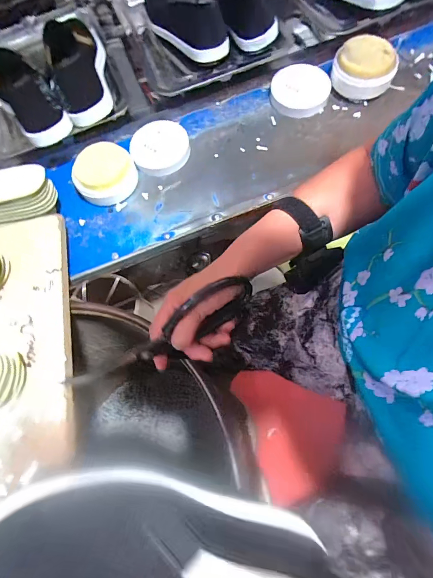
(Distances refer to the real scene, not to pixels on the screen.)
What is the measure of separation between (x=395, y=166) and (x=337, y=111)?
34.7cm

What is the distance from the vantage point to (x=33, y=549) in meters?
0.213

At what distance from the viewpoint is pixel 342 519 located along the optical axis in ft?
1.227

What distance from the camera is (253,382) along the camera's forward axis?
1.598ft

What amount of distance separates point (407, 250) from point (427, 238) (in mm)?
16

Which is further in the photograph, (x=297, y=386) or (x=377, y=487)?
(x=297, y=386)

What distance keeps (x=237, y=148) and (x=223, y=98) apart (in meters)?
0.111

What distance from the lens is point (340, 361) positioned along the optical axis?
1.420 feet

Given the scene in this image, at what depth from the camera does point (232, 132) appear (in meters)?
0.582

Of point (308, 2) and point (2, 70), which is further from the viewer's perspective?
point (308, 2)

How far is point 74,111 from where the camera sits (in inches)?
20.24

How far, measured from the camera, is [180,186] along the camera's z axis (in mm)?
544

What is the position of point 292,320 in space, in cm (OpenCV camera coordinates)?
(10.9, 4.6, 45.0)

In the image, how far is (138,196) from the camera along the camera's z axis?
0.542 m

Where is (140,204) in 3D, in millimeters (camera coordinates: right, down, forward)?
(-130, -145, 540)

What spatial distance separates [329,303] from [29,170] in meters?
0.502

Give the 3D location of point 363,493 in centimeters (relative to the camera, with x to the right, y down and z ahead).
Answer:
(17.3, 24.1, 37.1)

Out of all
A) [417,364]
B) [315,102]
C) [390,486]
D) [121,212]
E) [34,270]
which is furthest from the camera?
[315,102]

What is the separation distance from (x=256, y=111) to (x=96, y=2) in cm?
50.4

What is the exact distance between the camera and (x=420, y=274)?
8.36 inches

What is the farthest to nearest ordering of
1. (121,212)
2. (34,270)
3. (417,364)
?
(121,212), (34,270), (417,364)

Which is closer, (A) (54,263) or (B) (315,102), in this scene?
(A) (54,263)

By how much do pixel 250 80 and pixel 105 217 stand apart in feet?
1.204
